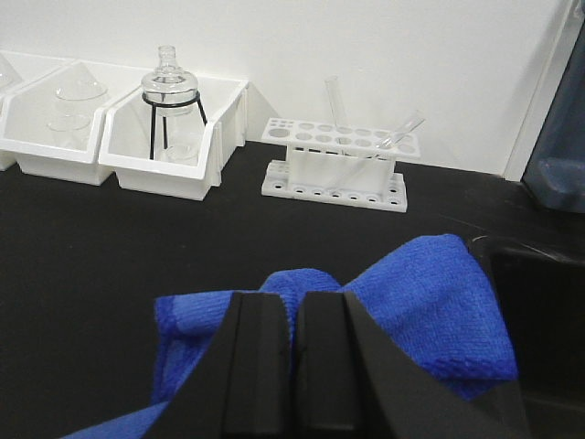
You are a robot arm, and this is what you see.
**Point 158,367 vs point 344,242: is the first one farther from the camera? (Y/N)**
N

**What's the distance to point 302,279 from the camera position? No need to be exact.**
Somewhere near 0.15 m.

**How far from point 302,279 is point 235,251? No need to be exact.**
I'd say 0.44 m.

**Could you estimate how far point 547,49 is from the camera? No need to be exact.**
I'd say 0.66 m.

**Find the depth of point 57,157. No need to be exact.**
Point 57,157 sits about 0.64 m away.

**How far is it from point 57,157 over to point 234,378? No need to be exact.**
They're about 0.65 m apart.

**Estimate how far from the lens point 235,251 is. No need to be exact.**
It's 0.58 m away.

